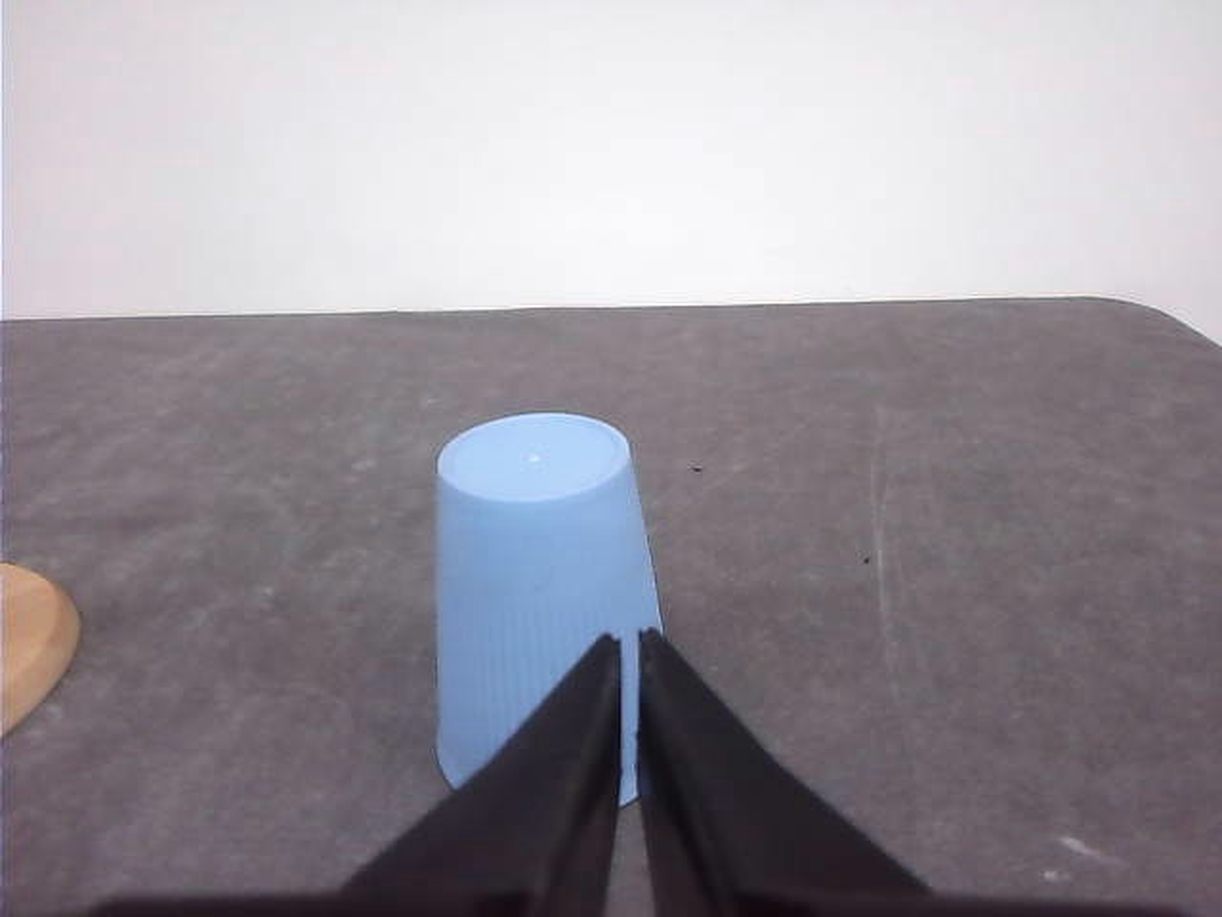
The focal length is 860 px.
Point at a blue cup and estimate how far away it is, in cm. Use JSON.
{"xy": [545, 568], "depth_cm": 23.7}
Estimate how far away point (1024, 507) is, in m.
0.427
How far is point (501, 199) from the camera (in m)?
0.689
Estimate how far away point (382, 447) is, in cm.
50.5
